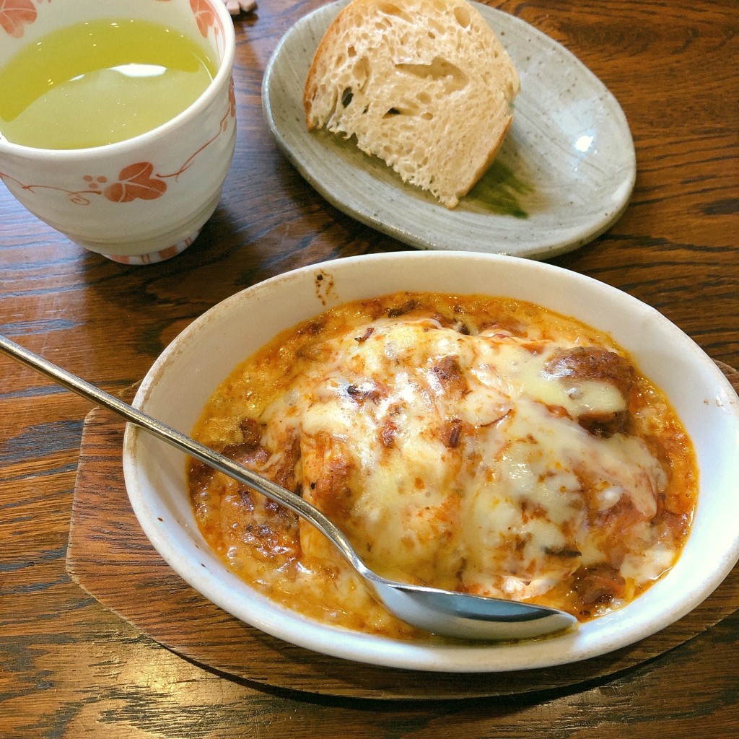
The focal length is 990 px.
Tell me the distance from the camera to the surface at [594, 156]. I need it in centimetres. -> 43.2
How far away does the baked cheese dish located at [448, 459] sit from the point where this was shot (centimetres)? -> 29.4
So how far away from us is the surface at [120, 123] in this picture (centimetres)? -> 34.6
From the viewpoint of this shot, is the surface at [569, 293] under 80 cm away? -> yes
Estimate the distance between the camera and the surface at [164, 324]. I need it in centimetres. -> 38.6
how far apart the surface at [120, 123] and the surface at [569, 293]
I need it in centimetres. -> 16.7
